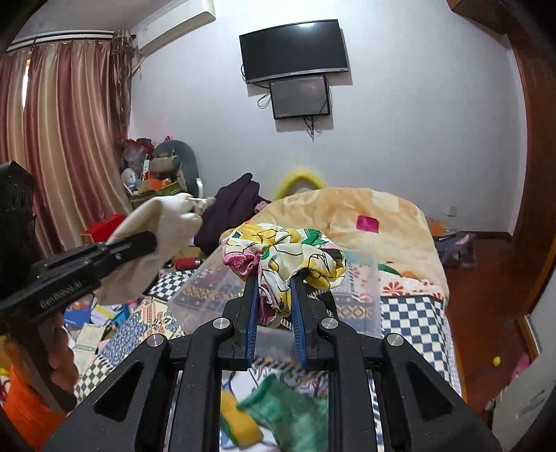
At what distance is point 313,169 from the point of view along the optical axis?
1542 mm

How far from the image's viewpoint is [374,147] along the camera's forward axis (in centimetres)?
132.6

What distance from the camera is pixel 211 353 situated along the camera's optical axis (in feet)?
0.194

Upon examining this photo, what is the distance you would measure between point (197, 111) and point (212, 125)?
0.201m

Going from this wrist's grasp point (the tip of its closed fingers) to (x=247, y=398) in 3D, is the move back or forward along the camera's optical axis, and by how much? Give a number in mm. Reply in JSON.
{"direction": "forward", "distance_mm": 31}

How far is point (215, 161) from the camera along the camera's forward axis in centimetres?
172.3

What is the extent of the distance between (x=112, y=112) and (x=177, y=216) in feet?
7.416

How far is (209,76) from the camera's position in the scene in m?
1.376

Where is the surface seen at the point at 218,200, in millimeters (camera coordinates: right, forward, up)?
(-261, 1034, 149)

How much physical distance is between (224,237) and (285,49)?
1.333 metres

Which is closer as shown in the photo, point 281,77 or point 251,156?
point 281,77

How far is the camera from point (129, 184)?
5.302ft

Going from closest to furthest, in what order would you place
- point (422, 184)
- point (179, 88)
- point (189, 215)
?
1. point (189, 215)
2. point (422, 184)
3. point (179, 88)

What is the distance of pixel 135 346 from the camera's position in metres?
0.268

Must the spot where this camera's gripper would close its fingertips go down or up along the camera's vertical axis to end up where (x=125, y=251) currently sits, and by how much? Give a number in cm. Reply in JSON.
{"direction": "up", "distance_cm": 2.0}

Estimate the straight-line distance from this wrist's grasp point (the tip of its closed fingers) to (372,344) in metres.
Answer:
0.074

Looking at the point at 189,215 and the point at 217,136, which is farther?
the point at 217,136

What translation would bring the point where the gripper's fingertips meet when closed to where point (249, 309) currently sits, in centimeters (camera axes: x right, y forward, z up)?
(-1.0, -4.3, 0.4)

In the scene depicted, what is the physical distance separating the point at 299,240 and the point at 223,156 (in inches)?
67.65

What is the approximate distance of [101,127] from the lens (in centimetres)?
130.3

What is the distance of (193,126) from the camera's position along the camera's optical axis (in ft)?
5.323

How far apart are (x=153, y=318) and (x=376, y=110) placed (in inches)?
63.96

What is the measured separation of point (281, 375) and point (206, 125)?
71.67 inches

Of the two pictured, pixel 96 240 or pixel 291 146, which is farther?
pixel 291 146

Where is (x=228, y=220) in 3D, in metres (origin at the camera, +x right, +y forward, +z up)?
(-0.187, 0.914, 0.045)

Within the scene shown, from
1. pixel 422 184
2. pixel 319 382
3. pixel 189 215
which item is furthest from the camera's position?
pixel 422 184

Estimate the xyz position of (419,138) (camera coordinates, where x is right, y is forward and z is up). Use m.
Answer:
(1.069, 1.172, 0.664)
